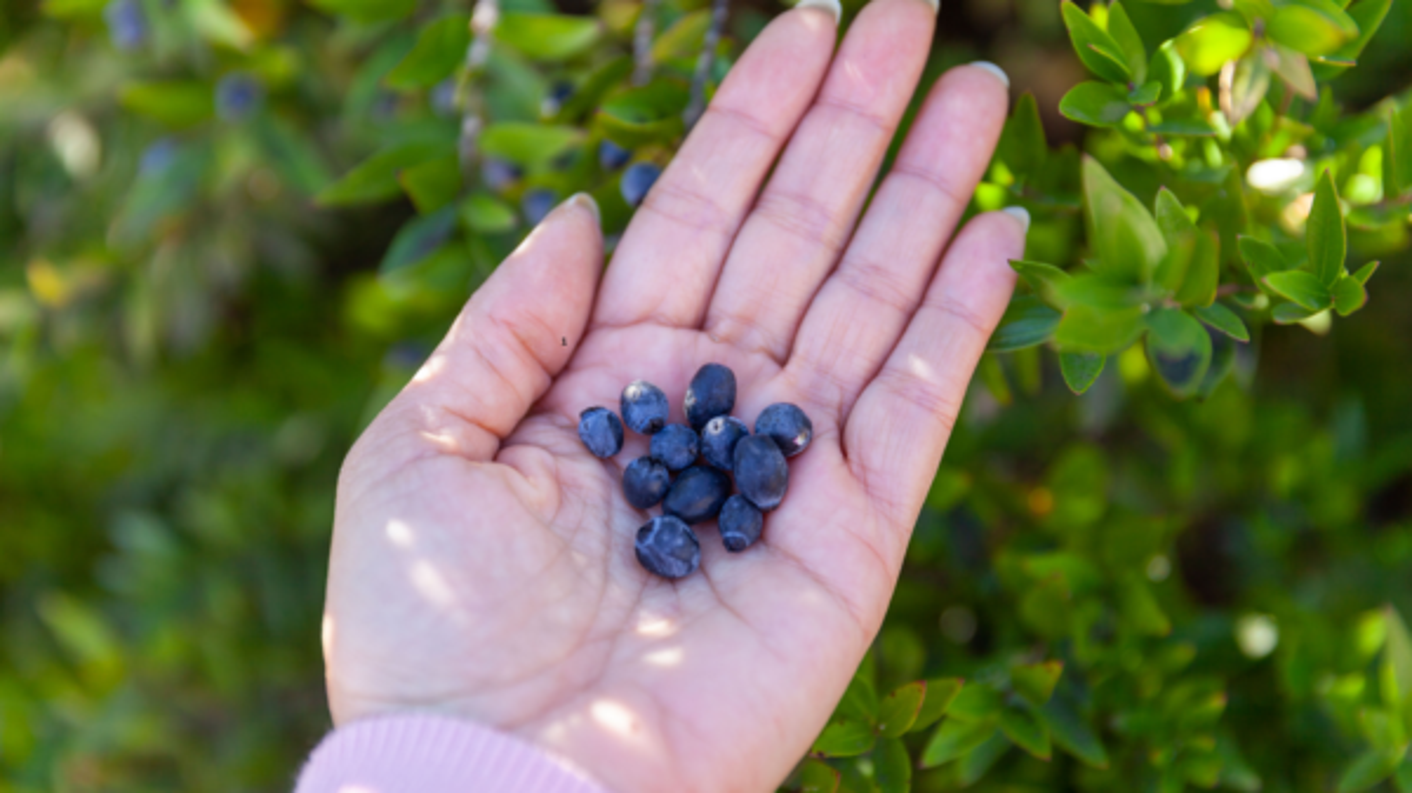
Which is the closer of the two, the pile of berries or the green leaf at pixel x=1119, y=227?
the green leaf
Let's figure out how wide the pile of berries is. [centimeters] No need to be exact.
4 cm
